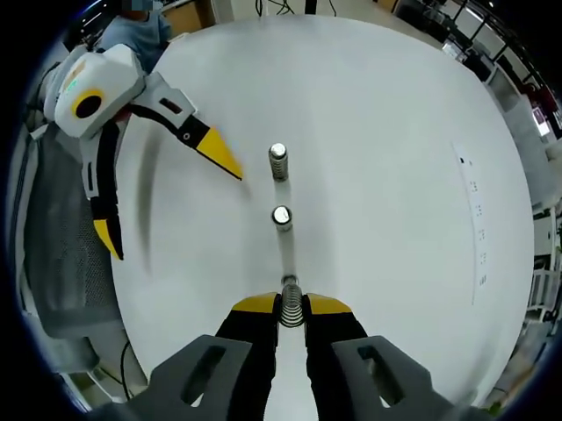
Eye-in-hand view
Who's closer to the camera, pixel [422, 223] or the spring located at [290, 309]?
The nearer one is the spring located at [290, 309].

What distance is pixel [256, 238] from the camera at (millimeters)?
It's roughly 183 mm from the lens.

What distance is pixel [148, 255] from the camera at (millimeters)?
177 mm.

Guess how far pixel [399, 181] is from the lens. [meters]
I'd say 0.195 m.

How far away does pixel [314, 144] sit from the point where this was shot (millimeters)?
It's roughly 201 mm from the lens.

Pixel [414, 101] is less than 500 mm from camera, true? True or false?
true

